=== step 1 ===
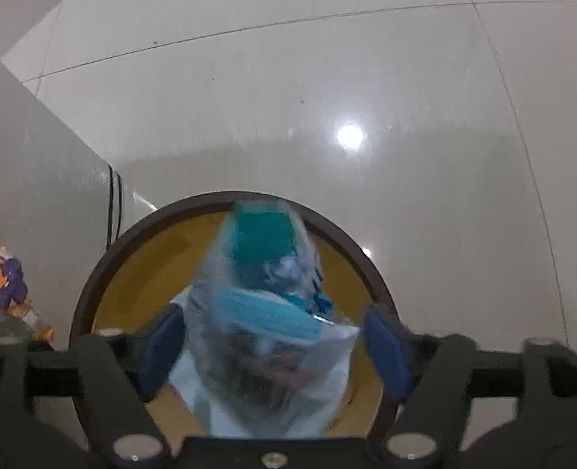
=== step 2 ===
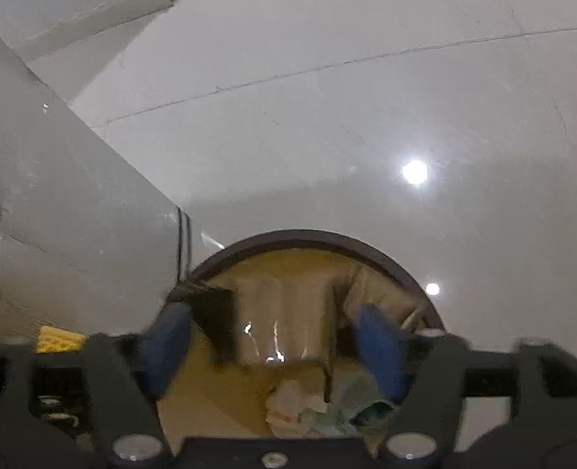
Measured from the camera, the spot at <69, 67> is 0.991 m away.
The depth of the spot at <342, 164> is 0.690 m.
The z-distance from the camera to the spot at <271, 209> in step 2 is 0.697 m.
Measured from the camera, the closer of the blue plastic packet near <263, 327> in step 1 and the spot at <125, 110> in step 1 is the blue plastic packet near <263, 327> in step 1.
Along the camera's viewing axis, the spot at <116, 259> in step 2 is 0.517 m out.
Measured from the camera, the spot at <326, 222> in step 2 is 0.664 m away.
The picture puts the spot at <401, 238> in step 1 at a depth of 0.593 m.
